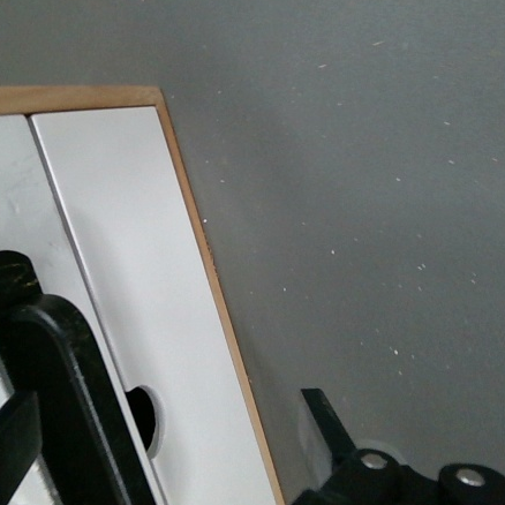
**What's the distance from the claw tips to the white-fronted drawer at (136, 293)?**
8.2 cm

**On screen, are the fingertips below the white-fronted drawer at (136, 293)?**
yes

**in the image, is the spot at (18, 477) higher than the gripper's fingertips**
no

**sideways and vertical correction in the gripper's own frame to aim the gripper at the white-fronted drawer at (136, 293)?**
left 2.2 cm, up 3.4 cm

